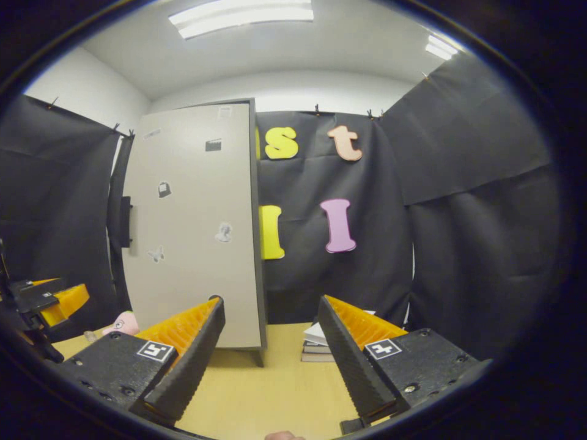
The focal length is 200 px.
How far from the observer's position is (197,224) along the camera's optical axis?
414mm

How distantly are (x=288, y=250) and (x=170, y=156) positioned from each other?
0.690 meters

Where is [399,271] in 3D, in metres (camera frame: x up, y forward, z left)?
(-0.299, 0.893, -0.570)

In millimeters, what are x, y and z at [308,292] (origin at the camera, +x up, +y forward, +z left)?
(-402, 900, -82)

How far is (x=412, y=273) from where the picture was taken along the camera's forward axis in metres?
0.880

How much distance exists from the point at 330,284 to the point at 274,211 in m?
0.499

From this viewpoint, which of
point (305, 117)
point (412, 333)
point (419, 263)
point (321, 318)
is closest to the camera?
point (412, 333)

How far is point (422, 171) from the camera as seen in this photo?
0.775 metres

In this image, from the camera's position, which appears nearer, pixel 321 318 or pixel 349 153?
pixel 321 318

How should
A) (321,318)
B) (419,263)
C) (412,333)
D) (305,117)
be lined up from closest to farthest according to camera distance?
(412,333) → (321,318) → (419,263) → (305,117)

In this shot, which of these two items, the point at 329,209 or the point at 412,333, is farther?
the point at 329,209

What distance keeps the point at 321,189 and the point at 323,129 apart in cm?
45.0

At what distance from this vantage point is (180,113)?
442 mm

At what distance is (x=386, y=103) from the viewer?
3.567 ft

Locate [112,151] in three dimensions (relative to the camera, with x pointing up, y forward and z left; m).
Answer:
(0.533, 0.782, 1.156)

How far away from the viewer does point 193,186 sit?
16.70 inches

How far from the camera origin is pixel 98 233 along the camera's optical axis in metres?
0.681

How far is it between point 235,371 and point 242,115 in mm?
883

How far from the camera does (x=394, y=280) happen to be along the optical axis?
0.893m

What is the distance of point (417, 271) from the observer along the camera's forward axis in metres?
0.832

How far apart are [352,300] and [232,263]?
2.476ft

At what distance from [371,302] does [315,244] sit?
1.565ft

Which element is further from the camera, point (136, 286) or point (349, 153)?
point (349, 153)
